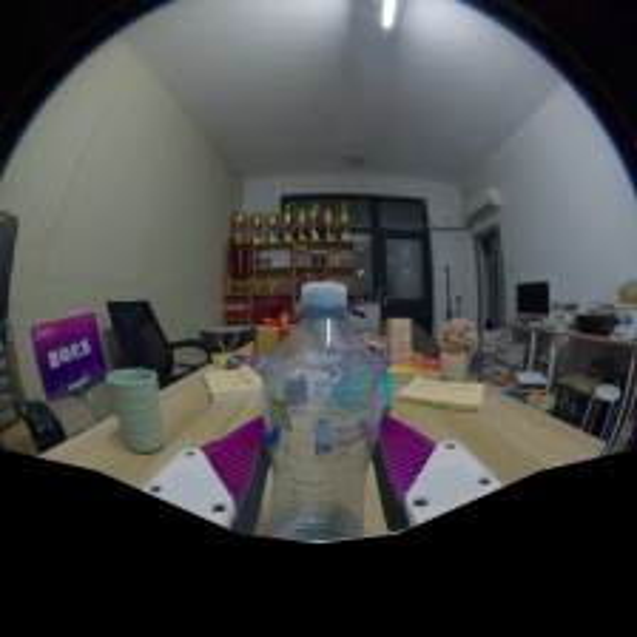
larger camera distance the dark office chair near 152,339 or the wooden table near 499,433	the dark office chair
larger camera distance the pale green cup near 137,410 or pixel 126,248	pixel 126,248
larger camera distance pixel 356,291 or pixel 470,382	pixel 356,291
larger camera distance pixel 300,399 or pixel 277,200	pixel 277,200
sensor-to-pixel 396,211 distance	3.53 meters
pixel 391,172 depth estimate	3.31 meters
